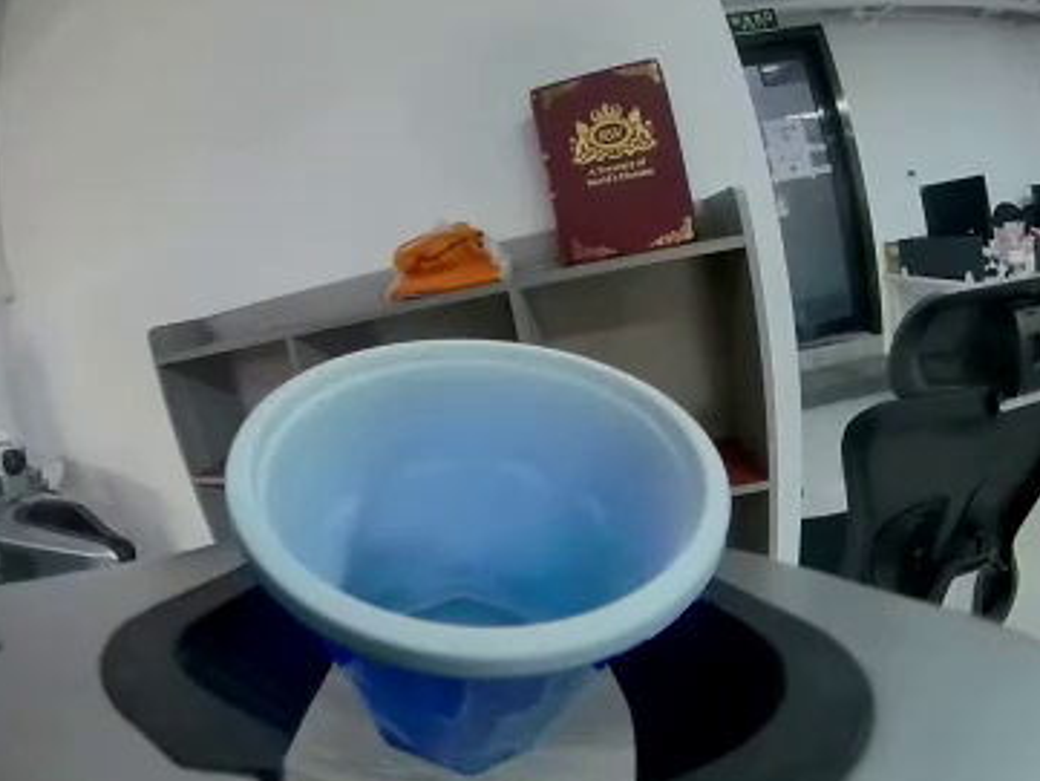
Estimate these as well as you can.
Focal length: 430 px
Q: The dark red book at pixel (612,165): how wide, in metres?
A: Roughly 0.158 metres.
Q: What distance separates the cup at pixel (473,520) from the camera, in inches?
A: Around 3.9 inches.
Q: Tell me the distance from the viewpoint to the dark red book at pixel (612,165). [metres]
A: Roughly 0.477 metres.
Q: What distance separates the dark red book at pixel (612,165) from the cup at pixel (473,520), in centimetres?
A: Somewhere around 47.0 centimetres.
